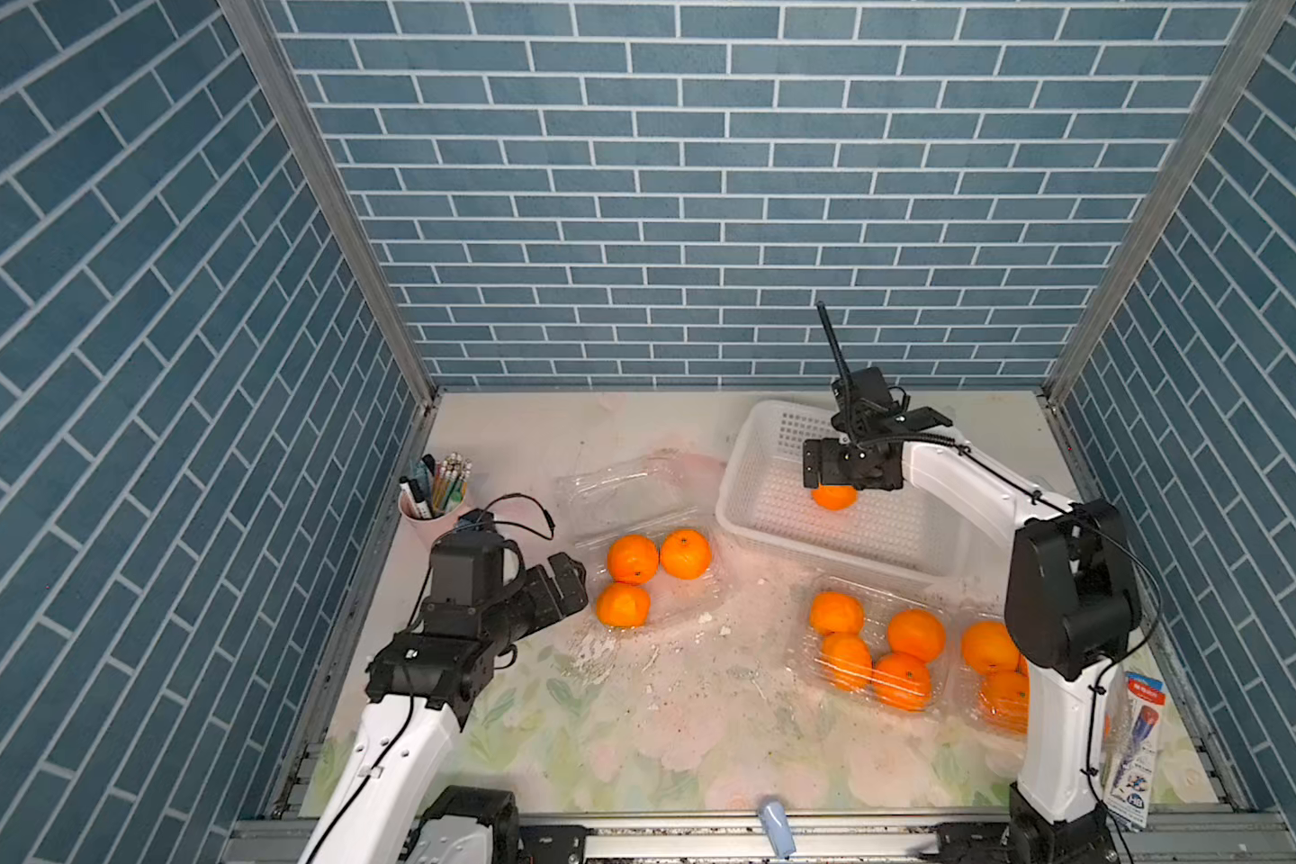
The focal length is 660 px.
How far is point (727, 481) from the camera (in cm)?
97.7
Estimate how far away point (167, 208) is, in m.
0.68
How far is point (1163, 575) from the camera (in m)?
0.99
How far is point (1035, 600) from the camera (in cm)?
54.6
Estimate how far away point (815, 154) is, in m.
0.93
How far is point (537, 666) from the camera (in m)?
0.90
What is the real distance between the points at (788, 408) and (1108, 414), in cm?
55.5
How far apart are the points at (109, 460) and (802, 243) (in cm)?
87.3
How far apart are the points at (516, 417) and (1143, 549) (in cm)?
106.3
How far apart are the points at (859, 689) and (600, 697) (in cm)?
33.6
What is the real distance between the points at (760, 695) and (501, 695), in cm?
34.4
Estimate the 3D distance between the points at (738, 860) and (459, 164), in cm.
97.3
